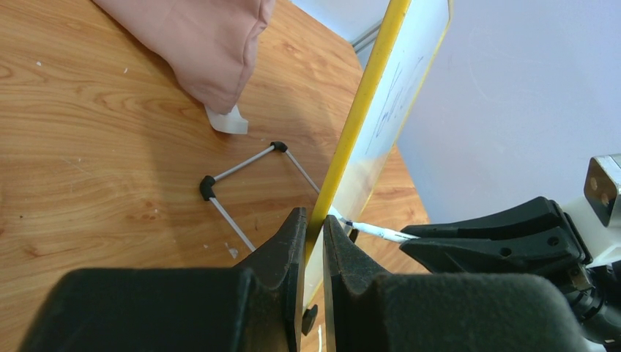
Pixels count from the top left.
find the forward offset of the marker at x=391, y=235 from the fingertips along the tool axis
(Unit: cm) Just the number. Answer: 6.1
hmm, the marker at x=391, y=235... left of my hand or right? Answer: right
